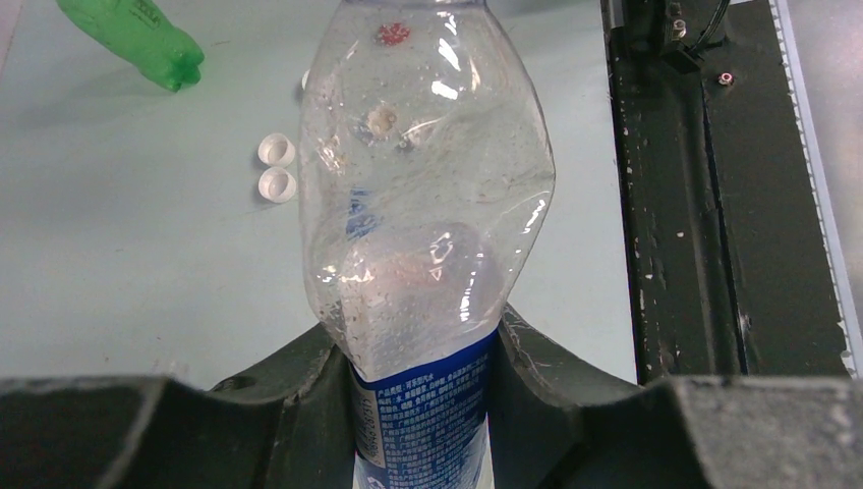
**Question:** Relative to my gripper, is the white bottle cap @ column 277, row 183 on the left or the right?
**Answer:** left

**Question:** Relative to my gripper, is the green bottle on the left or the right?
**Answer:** left

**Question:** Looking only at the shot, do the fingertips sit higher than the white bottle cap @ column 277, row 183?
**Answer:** nope

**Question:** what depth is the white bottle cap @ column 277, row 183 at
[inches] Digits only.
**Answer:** 15.8

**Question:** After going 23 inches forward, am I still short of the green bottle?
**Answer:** nope

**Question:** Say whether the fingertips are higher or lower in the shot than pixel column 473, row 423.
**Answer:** higher

